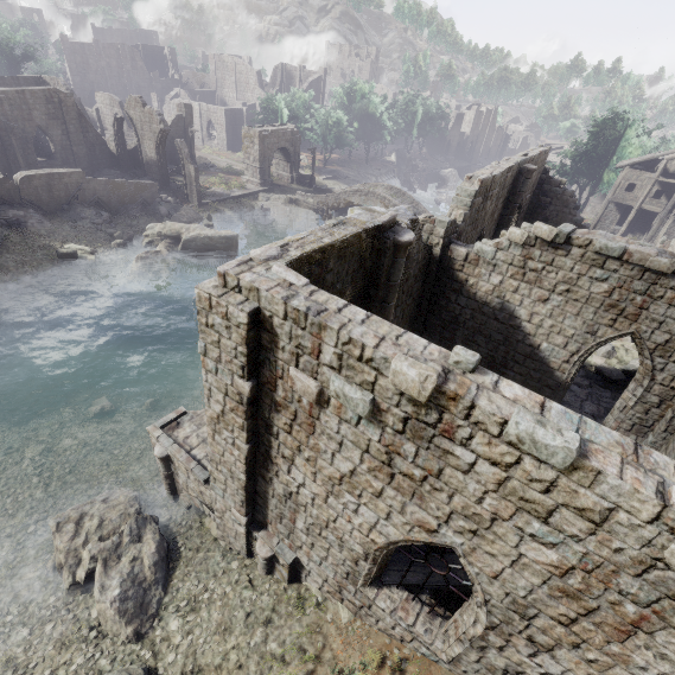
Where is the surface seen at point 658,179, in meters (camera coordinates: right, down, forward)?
(29.02, -14.21, 34.54)

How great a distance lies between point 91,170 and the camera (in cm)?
3919

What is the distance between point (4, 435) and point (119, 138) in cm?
3562

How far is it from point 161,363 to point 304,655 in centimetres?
1655

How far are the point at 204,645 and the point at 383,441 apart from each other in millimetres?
7505

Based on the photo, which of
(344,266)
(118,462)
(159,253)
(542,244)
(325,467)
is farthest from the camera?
(159,253)

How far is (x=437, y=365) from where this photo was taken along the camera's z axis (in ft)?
16.2

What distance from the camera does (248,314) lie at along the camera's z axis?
5.99 meters

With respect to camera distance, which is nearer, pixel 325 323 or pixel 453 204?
pixel 325 323

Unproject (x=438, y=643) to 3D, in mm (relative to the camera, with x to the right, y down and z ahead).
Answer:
(1970, 5972, 7299)

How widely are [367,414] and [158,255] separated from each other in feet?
92.8

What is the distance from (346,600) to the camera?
344 inches

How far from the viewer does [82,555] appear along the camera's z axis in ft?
33.7

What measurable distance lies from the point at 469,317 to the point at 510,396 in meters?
10.5

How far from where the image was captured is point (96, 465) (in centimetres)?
1447

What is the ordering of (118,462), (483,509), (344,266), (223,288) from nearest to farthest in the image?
(483,509) < (223,288) < (344,266) < (118,462)

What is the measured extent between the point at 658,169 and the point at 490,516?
1707 inches

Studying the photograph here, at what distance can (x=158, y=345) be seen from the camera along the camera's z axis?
22.5 m

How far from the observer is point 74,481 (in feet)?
45.2

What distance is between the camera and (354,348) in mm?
5295

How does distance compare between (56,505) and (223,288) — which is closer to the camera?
(223,288)

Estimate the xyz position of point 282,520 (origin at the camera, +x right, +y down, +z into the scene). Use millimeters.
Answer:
(-1298, 4366, 8985)

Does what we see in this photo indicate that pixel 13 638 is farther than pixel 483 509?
Yes
